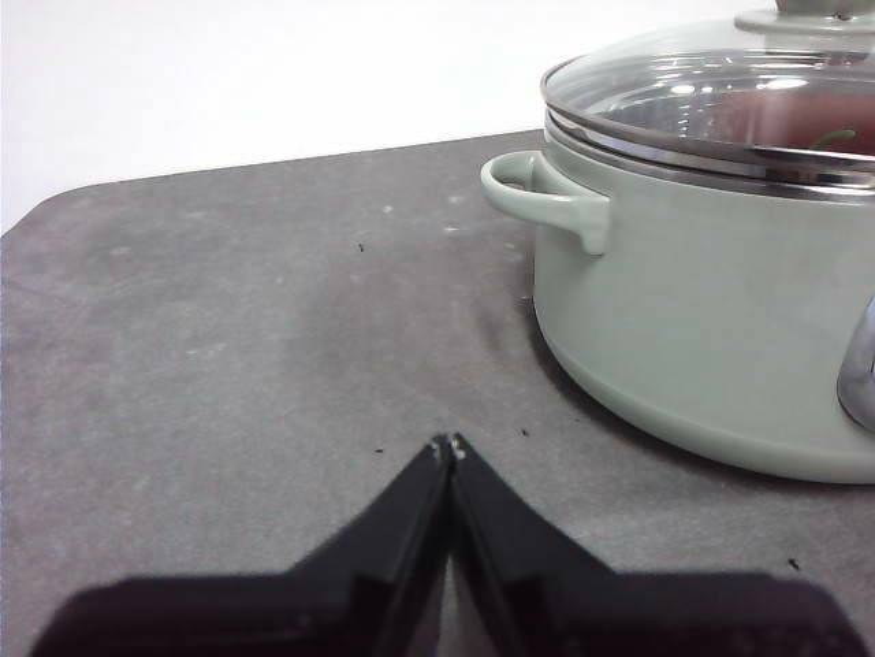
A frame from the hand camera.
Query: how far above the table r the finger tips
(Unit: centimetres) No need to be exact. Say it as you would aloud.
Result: twelve centimetres
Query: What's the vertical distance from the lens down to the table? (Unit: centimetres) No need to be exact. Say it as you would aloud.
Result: twenty-one centimetres
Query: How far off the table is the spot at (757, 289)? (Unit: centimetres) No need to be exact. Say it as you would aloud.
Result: ten centimetres
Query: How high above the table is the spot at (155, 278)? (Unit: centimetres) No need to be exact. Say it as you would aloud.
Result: zero centimetres
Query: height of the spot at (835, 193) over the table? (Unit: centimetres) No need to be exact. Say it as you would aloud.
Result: fourteen centimetres
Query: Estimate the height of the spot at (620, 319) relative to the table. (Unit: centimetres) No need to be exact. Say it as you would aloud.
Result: seven centimetres
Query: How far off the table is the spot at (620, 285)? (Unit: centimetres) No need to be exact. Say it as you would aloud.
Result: nine centimetres
